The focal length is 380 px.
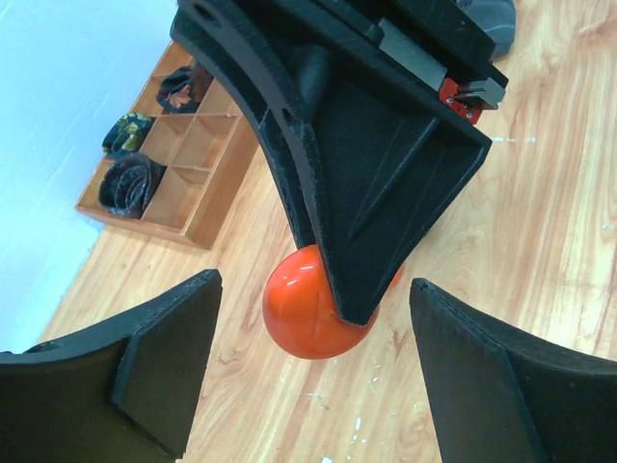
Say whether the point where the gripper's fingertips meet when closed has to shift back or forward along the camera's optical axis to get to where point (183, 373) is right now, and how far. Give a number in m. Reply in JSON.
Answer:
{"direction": "back", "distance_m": 0.038}

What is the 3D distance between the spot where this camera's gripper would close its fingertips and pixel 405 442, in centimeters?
21.3

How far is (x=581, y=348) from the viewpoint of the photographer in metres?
0.266

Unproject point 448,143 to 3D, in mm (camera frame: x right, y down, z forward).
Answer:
(46, -31, 128)

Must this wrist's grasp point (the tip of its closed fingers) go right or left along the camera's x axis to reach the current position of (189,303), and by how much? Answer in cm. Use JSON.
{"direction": "left", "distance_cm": 3.7}

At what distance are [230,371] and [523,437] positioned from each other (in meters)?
0.357

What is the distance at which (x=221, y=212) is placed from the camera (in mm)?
475

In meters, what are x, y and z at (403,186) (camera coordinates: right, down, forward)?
(0.031, -0.017, 0.131)

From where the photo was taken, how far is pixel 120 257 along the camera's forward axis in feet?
1.793

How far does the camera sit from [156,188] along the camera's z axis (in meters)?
0.491

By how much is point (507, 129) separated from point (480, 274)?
0.149m

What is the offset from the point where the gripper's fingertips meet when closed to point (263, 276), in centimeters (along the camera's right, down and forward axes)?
(-5.5, 2.7, 26.8)

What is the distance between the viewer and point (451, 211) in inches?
13.88

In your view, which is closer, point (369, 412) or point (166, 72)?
point (369, 412)

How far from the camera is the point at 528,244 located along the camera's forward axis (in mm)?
310

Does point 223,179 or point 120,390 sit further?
point 223,179

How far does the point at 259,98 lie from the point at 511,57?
37.0cm

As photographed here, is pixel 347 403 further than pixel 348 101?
Yes

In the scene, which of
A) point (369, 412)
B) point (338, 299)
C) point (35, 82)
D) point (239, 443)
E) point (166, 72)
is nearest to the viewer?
point (338, 299)

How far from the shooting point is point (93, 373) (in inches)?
2.63

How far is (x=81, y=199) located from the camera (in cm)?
57.2

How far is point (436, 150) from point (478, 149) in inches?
0.54

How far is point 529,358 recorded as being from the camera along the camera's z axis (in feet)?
0.234

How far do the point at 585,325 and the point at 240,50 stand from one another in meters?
0.300

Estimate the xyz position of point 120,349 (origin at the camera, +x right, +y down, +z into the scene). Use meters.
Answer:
(-0.040, 0.023, 0.076)

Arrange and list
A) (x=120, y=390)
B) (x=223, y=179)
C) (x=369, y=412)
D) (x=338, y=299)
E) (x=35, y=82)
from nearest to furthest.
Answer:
(x=120, y=390), (x=338, y=299), (x=369, y=412), (x=223, y=179), (x=35, y=82)
